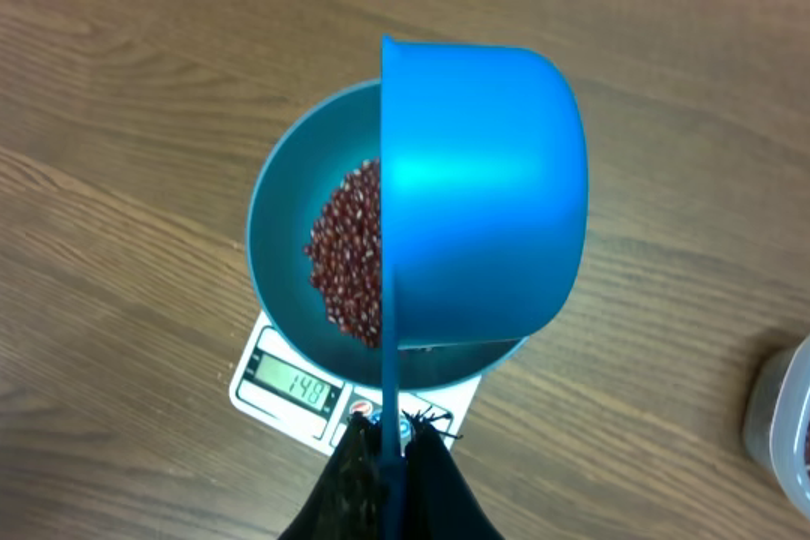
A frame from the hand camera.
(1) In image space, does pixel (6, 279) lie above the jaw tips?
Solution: yes
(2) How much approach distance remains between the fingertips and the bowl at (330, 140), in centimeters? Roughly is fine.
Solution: 22 centimeters
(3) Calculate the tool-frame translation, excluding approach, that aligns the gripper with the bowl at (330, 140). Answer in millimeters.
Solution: 46 millimeters left / 20 millimeters up
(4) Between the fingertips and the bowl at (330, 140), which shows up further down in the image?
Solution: the fingertips
